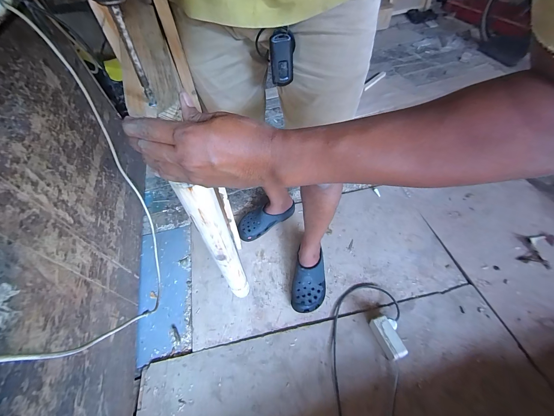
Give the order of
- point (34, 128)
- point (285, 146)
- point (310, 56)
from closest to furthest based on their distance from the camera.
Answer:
point (285, 146) < point (310, 56) < point (34, 128)

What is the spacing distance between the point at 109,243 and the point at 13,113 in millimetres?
380

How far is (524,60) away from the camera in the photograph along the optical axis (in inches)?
65.11

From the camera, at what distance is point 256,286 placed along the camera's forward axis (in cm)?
86.2

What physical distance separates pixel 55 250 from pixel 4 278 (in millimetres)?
124

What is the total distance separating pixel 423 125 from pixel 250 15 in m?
0.30

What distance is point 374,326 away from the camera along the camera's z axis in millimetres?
749

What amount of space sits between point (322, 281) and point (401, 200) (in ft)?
1.69

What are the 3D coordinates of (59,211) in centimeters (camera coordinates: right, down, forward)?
(-51.4, 0.9, 59.1)

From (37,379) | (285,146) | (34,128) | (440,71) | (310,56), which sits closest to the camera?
(285,146)

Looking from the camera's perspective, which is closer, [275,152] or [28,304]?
[275,152]

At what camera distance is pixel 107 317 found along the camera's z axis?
2.152 feet

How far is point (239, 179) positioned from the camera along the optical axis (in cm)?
24.9

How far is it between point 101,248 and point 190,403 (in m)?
0.49

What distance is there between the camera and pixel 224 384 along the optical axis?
699 mm

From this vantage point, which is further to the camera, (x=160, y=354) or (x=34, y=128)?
(x=160, y=354)

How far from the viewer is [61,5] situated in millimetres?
1651

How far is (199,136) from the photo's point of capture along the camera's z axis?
0.703 feet

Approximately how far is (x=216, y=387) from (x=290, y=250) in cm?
46.8

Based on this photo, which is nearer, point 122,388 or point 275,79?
point 275,79

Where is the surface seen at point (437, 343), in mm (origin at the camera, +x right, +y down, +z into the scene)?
(464, 390, 722)

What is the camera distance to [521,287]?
2.652ft

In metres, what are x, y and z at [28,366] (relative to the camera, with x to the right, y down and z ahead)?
(-0.425, 0.271, 0.428)
